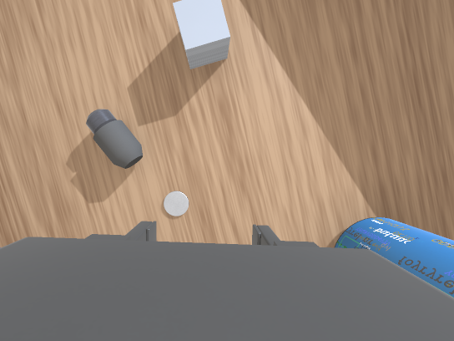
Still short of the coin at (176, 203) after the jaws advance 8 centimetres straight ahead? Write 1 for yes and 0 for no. 0
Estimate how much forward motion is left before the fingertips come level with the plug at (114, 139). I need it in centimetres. 0.9 centimetres
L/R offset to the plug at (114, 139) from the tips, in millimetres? 59 millimetres to the left
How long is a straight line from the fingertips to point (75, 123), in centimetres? 13.0 centimetres
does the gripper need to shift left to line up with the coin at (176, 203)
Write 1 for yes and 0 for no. 1
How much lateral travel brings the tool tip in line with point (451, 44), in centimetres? 18.0 centimetres to the right
